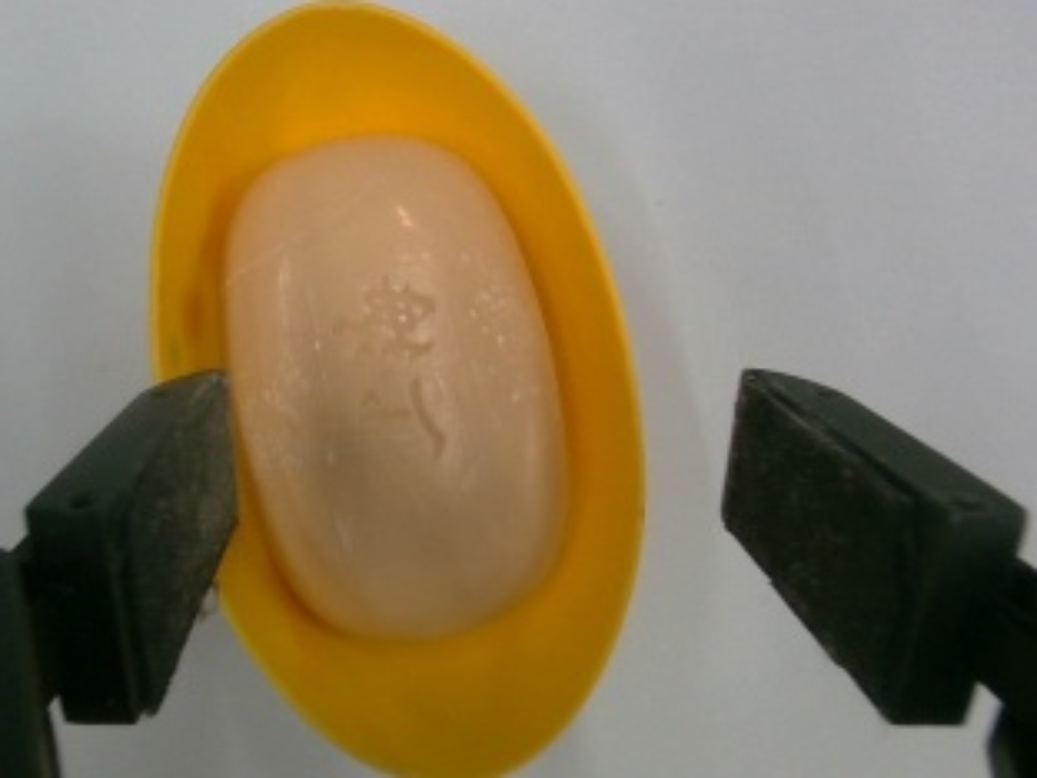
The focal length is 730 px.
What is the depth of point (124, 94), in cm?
17.6
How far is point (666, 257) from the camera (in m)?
0.181
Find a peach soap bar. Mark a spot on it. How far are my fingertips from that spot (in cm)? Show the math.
Where the fingertips would meet: pixel (481, 420), depth ≈ 11.2 cm
Peach soap bar: pixel (403, 413), depth ≈ 11.8 cm
Forward = object depth - fingertip depth = 11.8 - 11.2 = 0.6 cm
Right of the fingertips ≈ -1.2 cm
Down from the fingertips ≈ -0.1 cm
Distance = sqrt(forward^2 + right^2 + down^2) = sqrt(0.6^2 + (-1.2)^2 + (-0.1)^2) = 1.3 cm
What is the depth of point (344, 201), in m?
0.124
